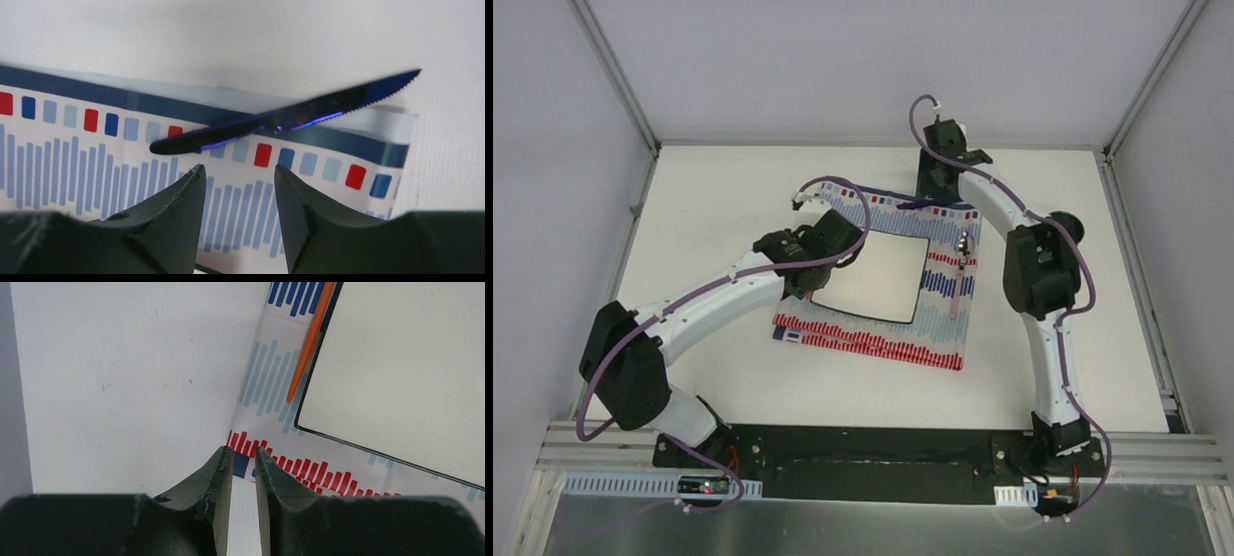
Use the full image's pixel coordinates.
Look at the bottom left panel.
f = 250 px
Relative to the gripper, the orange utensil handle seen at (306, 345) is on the right.
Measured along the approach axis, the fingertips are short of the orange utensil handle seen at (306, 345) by 5 inches.
